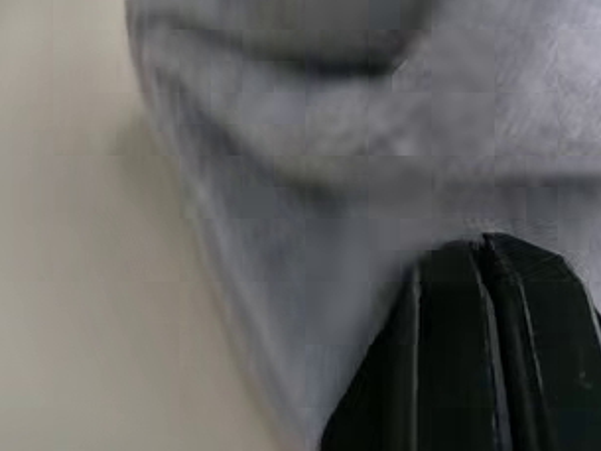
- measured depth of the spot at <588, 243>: 9.5 cm.
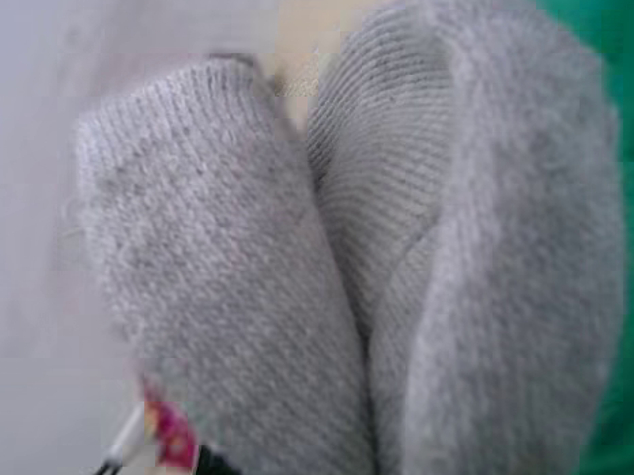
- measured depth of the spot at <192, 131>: 6.2 cm.
